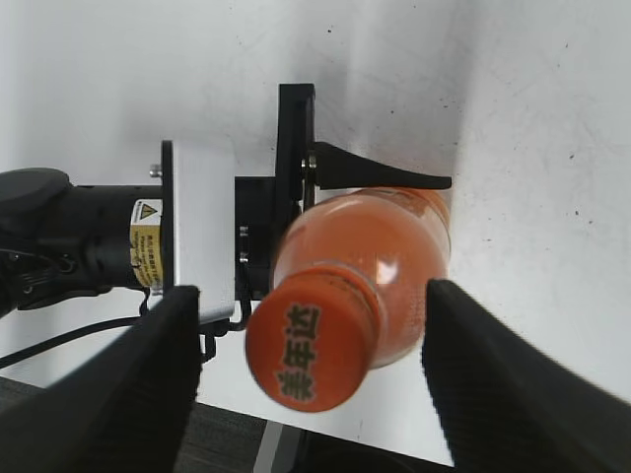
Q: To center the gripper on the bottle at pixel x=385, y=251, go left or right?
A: right
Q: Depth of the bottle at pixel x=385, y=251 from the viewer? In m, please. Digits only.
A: 0.145
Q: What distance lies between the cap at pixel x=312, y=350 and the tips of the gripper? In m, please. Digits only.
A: 0.015
